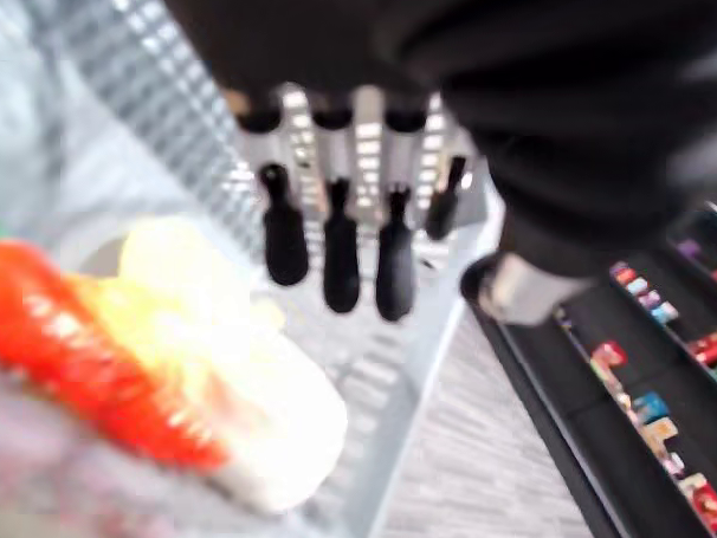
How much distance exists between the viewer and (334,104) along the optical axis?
0.297 ft

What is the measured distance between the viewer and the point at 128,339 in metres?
0.131

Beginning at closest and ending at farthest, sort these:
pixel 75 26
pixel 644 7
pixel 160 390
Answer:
pixel 644 7, pixel 160 390, pixel 75 26

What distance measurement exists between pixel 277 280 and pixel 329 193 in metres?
0.034

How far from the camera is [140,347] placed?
5.23 inches

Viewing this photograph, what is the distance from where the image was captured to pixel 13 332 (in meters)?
0.111

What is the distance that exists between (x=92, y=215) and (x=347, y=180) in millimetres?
125

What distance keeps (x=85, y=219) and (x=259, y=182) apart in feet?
0.340

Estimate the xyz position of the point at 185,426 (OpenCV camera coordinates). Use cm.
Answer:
(-6.5, 5.9, 13.6)

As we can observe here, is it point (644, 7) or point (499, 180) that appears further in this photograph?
point (499, 180)

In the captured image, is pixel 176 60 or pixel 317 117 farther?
pixel 176 60

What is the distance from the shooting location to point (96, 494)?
0.116 m

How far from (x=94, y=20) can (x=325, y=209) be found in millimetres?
167

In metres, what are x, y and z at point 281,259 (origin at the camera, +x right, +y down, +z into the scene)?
(-0.025, -0.003, 0.119)

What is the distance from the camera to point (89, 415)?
124 millimetres

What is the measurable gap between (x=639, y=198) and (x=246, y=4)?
80 millimetres

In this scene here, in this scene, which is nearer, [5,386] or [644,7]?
[644,7]

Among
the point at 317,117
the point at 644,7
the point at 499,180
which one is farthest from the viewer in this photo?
the point at 317,117

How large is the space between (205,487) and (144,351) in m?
0.061

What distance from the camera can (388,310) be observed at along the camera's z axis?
0.334ft

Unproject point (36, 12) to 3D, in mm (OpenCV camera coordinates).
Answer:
(-143, -114, 165)

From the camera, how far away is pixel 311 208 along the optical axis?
0.124 meters

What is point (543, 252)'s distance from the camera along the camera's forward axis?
0.247ft
